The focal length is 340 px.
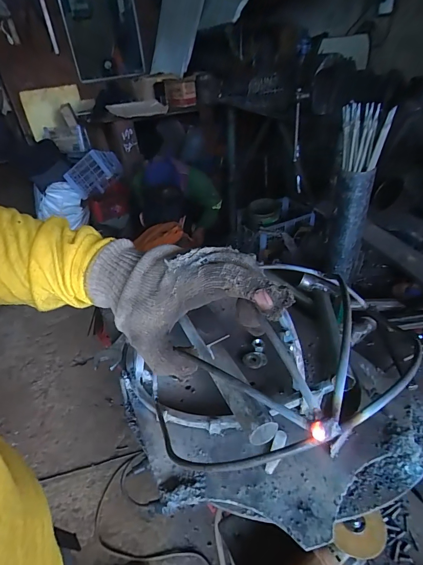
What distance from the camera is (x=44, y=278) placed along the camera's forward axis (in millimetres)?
291

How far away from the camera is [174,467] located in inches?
13.36

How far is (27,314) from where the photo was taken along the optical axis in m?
1.85

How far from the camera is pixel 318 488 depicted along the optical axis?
317mm

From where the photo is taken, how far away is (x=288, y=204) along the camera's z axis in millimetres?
2173

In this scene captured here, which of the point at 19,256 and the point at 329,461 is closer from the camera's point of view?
the point at 19,256

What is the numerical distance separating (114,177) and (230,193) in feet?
3.49

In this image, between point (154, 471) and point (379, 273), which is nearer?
point (154, 471)

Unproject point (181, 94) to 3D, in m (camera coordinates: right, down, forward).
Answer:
(-0.206, -1.292, 2.341)

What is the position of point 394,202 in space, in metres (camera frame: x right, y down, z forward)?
(1.012, -0.443, 1.880)

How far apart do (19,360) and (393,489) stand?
68.44 inches

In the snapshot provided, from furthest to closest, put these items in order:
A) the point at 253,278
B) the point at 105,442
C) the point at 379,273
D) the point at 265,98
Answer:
the point at 265,98 → the point at 105,442 → the point at 379,273 → the point at 253,278

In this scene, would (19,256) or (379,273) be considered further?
(379,273)

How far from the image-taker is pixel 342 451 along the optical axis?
1.138ft

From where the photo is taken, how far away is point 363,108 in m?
0.46

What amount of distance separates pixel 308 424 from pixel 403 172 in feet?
6.51

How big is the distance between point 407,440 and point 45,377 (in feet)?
5.08

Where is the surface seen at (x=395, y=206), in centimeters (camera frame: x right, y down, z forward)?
(101.9, -42.2, 188.7)

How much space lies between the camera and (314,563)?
476 millimetres

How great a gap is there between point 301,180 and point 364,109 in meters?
2.15

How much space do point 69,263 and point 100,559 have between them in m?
1.08

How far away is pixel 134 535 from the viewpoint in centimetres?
102.1

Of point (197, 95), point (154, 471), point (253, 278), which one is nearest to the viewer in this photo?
point (253, 278)
